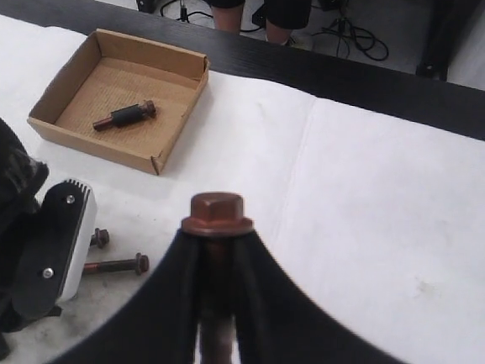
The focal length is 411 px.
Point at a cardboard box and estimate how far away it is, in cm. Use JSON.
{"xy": [150, 52], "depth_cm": 52.1}
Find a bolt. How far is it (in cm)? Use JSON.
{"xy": [216, 211], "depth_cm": 11.0}
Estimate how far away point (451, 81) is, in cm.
133.0
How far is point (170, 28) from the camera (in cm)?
58.8
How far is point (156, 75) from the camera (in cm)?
53.1
